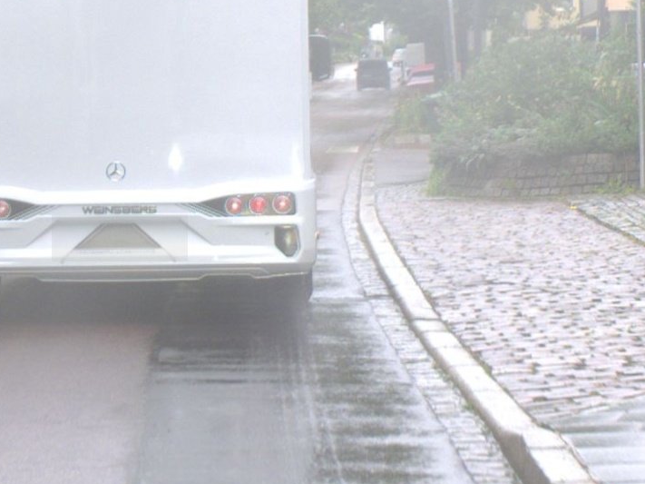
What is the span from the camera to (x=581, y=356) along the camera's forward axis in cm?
1482

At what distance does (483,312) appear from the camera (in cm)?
1760

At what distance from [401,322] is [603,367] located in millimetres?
2659

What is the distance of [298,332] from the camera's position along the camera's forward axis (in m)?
17.1

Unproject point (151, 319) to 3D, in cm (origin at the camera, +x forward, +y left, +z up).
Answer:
(1726, 95, -42)

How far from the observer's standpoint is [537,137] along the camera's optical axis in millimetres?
31837

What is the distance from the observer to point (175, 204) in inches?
680

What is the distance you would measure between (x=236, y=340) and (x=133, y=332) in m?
0.71

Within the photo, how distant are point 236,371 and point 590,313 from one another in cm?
198

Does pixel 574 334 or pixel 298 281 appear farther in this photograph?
pixel 298 281

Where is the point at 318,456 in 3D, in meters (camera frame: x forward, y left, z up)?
(17.34, 0.02, -1.18)

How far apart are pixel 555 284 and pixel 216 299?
2878mm

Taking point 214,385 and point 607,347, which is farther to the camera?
point 214,385

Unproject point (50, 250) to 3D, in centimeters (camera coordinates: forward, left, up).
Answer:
(1720, 151, -5)

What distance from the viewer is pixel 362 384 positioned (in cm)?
1736

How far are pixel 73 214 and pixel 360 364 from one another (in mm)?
1796

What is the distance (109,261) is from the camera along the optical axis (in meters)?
17.2

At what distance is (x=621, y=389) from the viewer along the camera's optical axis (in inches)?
525

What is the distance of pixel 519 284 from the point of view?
19.4 metres

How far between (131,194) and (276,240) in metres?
0.84
